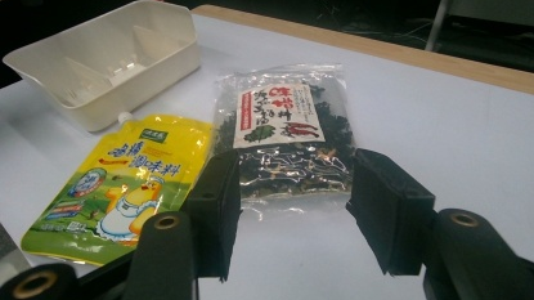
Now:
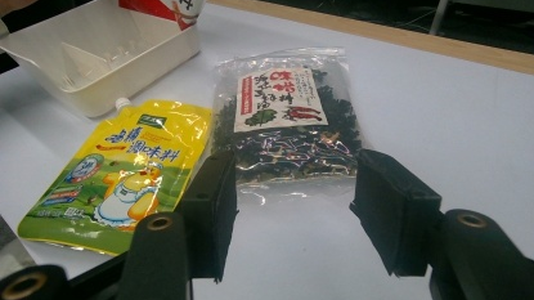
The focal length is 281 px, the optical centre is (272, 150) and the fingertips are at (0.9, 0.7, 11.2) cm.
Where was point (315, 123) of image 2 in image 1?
[313, 140]
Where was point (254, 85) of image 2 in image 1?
[253, 101]
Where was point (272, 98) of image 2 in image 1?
[270, 114]
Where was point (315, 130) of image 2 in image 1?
[313, 147]
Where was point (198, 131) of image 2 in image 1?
[199, 146]
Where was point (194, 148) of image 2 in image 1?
[195, 163]
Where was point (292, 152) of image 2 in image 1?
[290, 168]
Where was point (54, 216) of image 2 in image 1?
[57, 231]
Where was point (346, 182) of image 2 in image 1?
[342, 198]
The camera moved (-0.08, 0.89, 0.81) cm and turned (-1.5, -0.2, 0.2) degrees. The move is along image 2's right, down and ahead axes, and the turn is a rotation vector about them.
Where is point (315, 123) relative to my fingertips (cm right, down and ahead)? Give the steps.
Same point in image 1: (313, 140)
Lens distortion: small
Corrected for the turn = (313, 140) rotated by (1.5, 0.2, -0.2) degrees = (314, 132)
Shift in y = 132 - 123 = 9 px, too small to triangulate
Depth: about 29.6 cm
Right of the camera = (x - centre x) * depth / focal length = (315 - 272) * 29.6 / 281 = 4.5 cm
Down from the camera = (y - centre y) * depth / focal length = (123 - 150) * 29.6 / 281 = -2.8 cm
Offset = (right, down, depth) - fingertips = (4.5, -2.8, 29.6) - (0.9, 0.7, 11.2) = (3.6, -3.5, 18.4) cm
Is that point where the fingertips would close? no
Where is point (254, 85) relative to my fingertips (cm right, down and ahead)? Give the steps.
Same point in image 1: (253, 101)
Lens distortion: small
Corrected for the turn = (253, 101) rotated by (1.5, 0.2, -0.2) degrees = (254, 93)
Shift in y = 93 - 85 = 8 px, too small to triangulate
Depth: about 36.1 cm
Right of the camera = (x - centre x) * depth / focal length = (254 - 272) * 36.1 / 281 = -2.3 cm
Down from the camera = (y - centre y) * depth / focal length = (85 - 150) * 36.1 / 281 = -8.4 cm
Offset = (right, down, depth) - fingertips = (-2.3, -8.4, 36.1) - (0.9, 0.7, 11.2) = (-3.2, -9.1, 24.9) cm
Is that point where the fingertips would close? no
